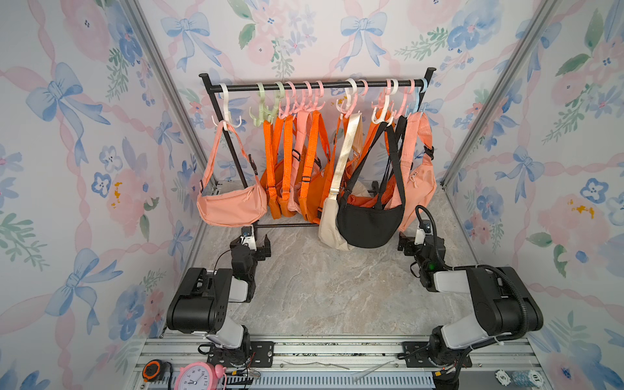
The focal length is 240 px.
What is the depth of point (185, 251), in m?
1.02
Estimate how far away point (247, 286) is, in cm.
69.6
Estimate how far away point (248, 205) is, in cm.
95.1
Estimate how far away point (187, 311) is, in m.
0.45
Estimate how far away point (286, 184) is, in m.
0.83
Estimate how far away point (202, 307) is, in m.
0.46
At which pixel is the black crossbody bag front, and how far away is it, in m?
(359, 226), 0.965 m
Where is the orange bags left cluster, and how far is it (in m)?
(297, 178), 0.872 m
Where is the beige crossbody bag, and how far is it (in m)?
(329, 233), 0.918 m
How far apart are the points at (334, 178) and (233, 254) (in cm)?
40.8
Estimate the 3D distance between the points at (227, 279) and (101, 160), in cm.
44.1
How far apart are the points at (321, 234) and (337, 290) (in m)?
0.21
